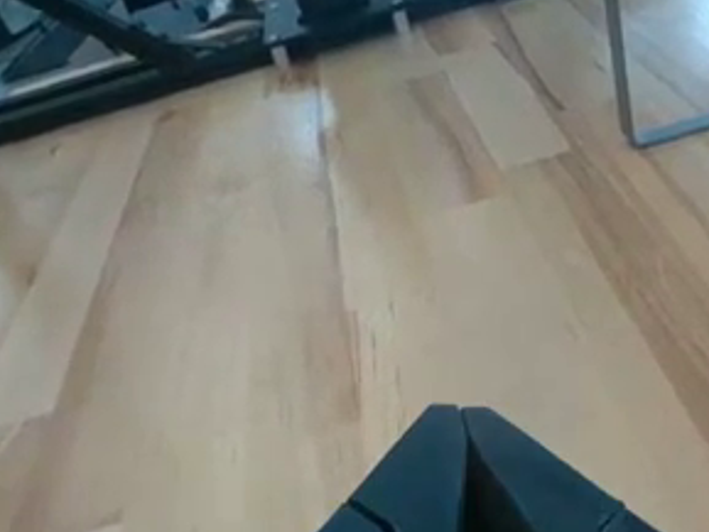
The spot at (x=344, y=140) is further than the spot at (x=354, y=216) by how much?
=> I'd say 88 millimeters.
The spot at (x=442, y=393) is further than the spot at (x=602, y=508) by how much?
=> I'd say 228 millimeters.
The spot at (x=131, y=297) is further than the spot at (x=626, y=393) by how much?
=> I'd say 156 millimeters.
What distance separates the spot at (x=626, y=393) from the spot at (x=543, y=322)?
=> I'd say 53 millimeters.
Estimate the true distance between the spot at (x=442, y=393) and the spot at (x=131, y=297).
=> ~201 millimeters
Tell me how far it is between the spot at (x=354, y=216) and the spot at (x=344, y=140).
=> Approximately 104 millimeters.
